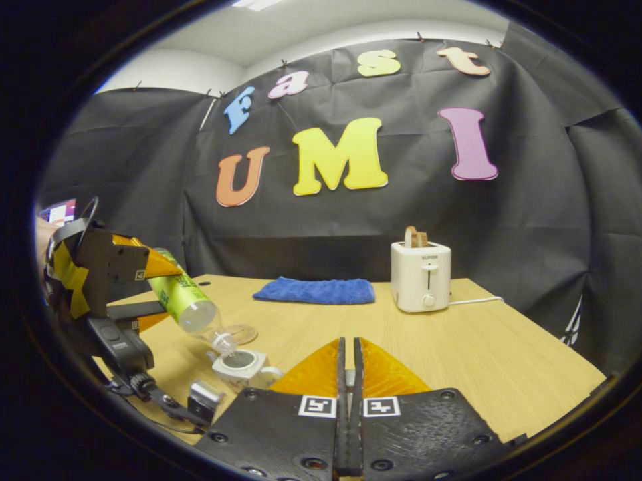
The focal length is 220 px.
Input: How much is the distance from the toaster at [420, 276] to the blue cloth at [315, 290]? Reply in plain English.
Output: In the real scene, the toaster at [420, 276] and the blue cloth at [315, 290] are separated by 31.1 cm, point to point.
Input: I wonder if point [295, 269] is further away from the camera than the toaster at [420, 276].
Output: yes
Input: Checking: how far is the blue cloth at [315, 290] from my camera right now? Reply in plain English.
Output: The distance from the camera to the blue cloth at [315, 290] is 60.2 cm.
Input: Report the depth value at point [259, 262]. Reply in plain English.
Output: The distance from the camera to point [259, 262] comes out to 84.0 cm.
